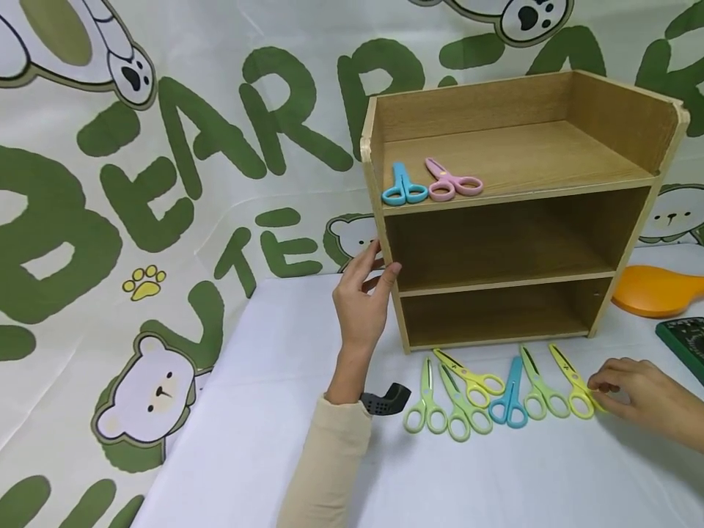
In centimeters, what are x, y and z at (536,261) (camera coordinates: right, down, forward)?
(27.5, -0.4, 47.3)

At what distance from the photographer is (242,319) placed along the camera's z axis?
752 mm

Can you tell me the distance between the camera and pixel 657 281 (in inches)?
21.60

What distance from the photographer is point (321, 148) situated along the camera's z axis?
2.026ft

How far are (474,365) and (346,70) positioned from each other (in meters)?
0.55

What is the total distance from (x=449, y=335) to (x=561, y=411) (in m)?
0.20

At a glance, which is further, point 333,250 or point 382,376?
point 333,250

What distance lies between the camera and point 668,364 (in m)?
0.45

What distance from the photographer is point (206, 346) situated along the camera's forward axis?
0.69m

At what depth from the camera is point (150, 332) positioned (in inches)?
22.77

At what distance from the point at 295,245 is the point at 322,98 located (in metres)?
0.34

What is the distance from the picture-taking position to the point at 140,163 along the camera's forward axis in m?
0.48

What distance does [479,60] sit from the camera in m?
0.49

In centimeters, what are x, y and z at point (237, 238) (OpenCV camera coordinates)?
(-22.6, -5.8, 72.6)

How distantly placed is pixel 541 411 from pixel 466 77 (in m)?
0.56

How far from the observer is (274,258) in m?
0.82

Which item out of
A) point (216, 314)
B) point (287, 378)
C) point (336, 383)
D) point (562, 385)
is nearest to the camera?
point (336, 383)

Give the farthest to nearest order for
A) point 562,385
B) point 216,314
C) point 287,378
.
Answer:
point 216,314 → point 287,378 → point 562,385

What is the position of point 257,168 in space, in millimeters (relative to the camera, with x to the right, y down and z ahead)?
(-173, -199, 666)

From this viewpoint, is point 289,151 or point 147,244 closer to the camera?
point 147,244

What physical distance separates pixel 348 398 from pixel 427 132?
1.541ft

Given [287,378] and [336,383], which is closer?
[336,383]

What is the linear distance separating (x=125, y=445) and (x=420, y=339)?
42.9 centimetres
